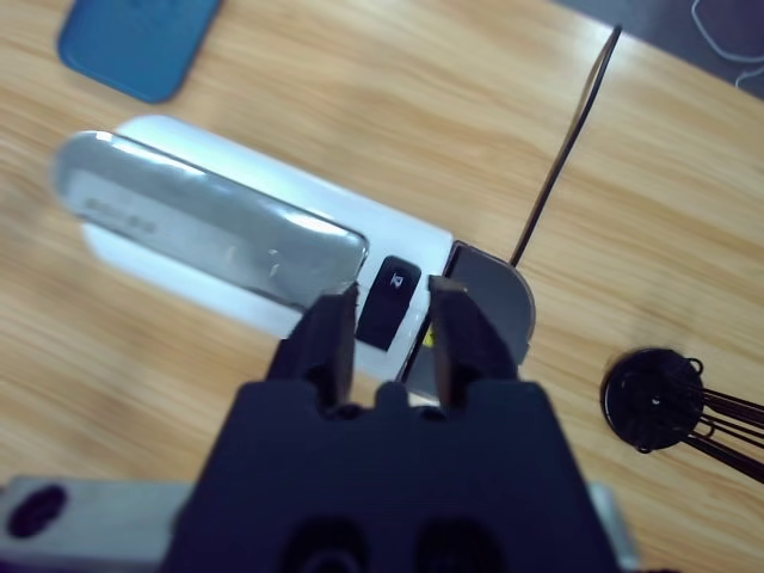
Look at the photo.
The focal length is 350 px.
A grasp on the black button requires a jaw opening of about 21 millimeters.
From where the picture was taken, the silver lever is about 181 millimeters away.
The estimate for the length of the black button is 46 millimeters.
